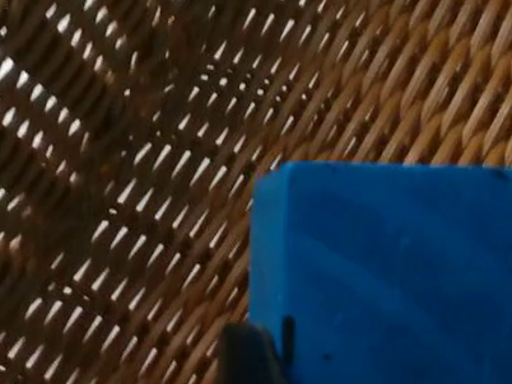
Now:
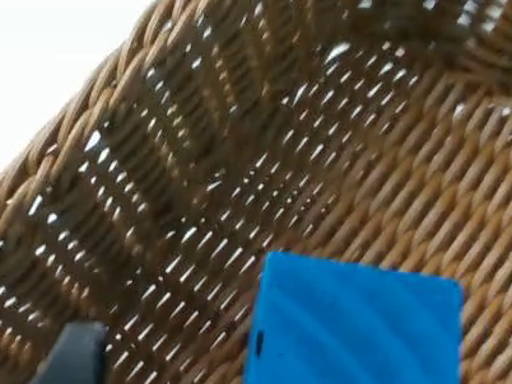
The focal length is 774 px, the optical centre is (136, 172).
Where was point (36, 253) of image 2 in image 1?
out of view
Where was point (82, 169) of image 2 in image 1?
out of view
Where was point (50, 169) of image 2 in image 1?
out of view
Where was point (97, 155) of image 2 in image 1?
out of view
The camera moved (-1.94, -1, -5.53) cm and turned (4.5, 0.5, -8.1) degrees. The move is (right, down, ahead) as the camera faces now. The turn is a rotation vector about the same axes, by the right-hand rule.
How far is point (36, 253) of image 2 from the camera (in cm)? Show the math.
Match in image 1: out of view, so can't triangulate
Depth ≈ 23.6 cm
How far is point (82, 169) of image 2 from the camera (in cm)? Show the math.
Match in image 1: out of view, so can't triangulate
Depth ≈ 23.5 cm
